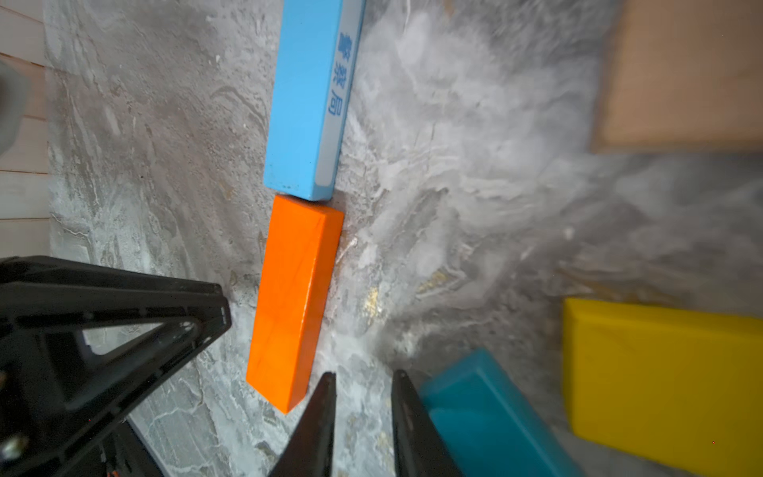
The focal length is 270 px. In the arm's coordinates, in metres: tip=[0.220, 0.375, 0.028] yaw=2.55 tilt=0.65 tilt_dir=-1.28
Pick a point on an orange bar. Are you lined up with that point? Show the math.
Orange bar: at (306, 224)
Spot straight below the gripper: (386, 367)
Offset right in the picture ≈ -0.027 m
Offset up in the picture ≈ 0.054 m
Picture right, in the arm's axes = (cos(yaw), sin(yaw)) = (cos(2.55), sin(2.55)) = (-0.830, 0.558)
Picture up, in the arm's axes = (-sin(yaw), cos(yaw)) = (-0.558, -0.830)
Move = offset right × picture right + offset up × picture up = -0.027 × (-0.830, 0.558) + 0.054 × (-0.558, -0.830) = (-0.008, -0.060) m
Goal = tip + move = (0.220, 0.375) + (-0.008, -0.060) = (0.212, 0.315) m
Distance to move = √((-0.008)² + (-0.060)²) = 0.061 m
Lined up (within 0.02 m)? 0.061 ≥ 0.02, so no
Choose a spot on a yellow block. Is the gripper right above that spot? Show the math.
Yellow block: at (663, 378)
Spot straight below the gripper: (386, 367)
Offset right in the picture ≈ 0.074 m
Offset up in the picture ≈ 0.024 m (measured in the arm's xy plane; from this camera angle, the point appears below the landing spot)
Picture right, in the arm's axes = (cos(yaw), sin(yaw)) = (cos(2.55), sin(2.55)) = (-0.830, 0.558)
Picture up, in the arm's axes = (-sin(yaw), cos(yaw)) = (-0.558, -0.830)
Move = offset right × picture right + offset up × picture up = 0.074 × (-0.830, 0.558) + 0.024 × (-0.558, -0.830) = (-0.075, 0.021) m
Goal = tip + move = (0.220, 0.375) + (-0.075, 0.021) = (0.145, 0.396) m
Distance to move = √((-0.075)² + 0.021²) = 0.078 m
Lined up (within 0.02 m)? 0.078 ≥ 0.02, so no
